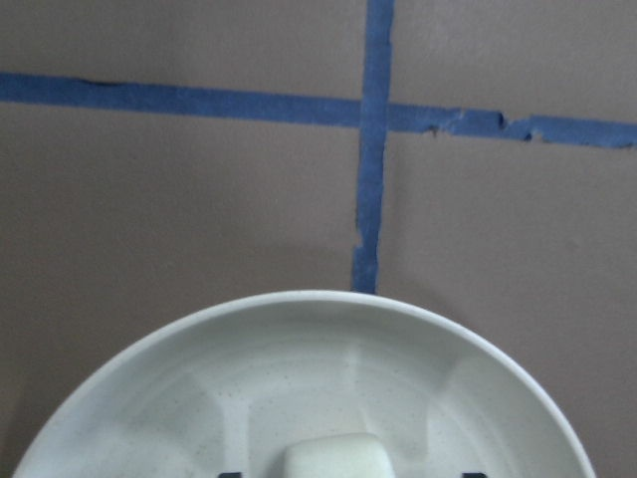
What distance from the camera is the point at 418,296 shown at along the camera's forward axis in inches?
6.84

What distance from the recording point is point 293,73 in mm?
168

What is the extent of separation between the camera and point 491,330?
176 mm

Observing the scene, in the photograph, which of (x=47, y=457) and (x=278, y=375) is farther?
(x=278, y=375)

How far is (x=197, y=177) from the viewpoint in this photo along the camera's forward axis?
0.17 meters

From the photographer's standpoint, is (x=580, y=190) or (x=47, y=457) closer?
(x=47, y=457)

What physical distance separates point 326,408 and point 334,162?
0.293 feet

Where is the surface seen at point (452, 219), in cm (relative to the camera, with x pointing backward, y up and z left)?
(-17.3, 0.8, -5.0)

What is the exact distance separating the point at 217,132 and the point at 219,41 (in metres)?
0.03

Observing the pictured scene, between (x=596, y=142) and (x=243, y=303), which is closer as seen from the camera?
(x=243, y=303)

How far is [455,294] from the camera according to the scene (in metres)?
0.17

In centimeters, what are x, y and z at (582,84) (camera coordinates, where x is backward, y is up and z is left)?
(-17.5, 6.0, -10.0)

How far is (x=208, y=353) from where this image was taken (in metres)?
0.15

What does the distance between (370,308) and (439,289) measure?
1.44 inches

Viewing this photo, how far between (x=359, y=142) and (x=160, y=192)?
7.4 centimetres

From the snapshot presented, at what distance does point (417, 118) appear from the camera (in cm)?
17.1

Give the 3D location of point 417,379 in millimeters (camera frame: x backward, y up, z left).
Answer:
(-166, -50, -35)

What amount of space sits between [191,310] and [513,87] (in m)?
0.14

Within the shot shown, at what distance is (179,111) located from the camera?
0.542ft

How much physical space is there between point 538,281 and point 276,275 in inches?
3.94

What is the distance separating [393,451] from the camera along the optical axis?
16.8cm
